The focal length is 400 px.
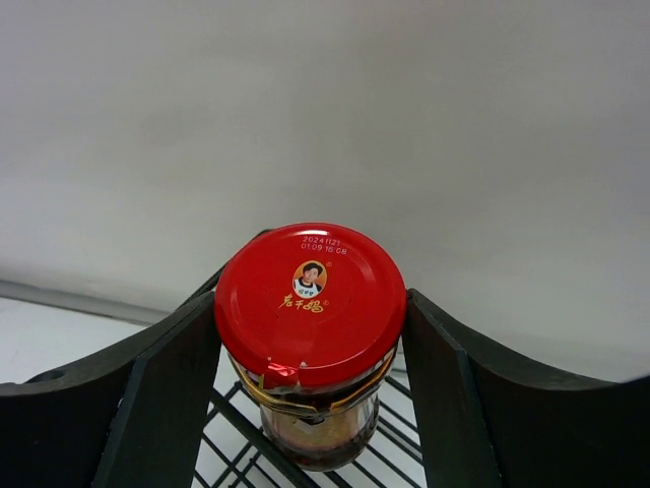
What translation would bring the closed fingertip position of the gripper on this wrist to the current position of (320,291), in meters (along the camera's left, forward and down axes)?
(-0.003, -0.018, -0.005)

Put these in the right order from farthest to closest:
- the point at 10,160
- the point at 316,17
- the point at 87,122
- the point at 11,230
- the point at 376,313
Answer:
the point at 11,230 > the point at 10,160 > the point at 87,122 > the point at 316,17 > the point at 376,313

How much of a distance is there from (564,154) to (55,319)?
583mm

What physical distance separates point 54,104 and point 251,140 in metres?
0.158

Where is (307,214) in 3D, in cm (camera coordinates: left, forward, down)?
(1.6, 32.0, -2.6)

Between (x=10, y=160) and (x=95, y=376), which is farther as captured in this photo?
(x=10, y=160)

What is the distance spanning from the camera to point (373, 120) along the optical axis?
0.244 metres

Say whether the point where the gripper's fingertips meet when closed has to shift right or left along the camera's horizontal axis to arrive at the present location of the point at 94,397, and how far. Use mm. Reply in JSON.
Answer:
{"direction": "left", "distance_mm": 32}

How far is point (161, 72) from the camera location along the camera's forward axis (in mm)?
256

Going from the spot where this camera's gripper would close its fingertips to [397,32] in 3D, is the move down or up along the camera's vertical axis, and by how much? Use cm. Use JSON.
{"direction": "up", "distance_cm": 12.8}

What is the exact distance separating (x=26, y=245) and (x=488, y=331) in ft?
1.718

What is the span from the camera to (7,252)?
19.66 inches

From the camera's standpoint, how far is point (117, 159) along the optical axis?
1.080 ft

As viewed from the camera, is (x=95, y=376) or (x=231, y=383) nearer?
(x=95, y=376)

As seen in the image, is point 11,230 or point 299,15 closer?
point 299,15

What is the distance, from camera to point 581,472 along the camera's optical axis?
0.157ft

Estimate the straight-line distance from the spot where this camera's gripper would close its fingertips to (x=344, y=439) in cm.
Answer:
6.1

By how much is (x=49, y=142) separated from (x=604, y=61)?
1.292 feet

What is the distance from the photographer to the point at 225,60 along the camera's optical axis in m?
0.238

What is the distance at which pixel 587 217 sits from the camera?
0.836ft

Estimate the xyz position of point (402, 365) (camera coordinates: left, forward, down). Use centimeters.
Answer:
(-7.9, 42.0, 12.4)

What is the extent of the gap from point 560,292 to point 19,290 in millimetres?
658

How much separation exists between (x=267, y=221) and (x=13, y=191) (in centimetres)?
27.4

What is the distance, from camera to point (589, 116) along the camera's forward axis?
0.209m

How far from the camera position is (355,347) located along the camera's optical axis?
0.391 ft

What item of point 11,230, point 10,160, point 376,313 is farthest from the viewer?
point 11,230

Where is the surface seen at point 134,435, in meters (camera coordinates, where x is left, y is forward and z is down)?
(0.037, 0.077, 0.036)
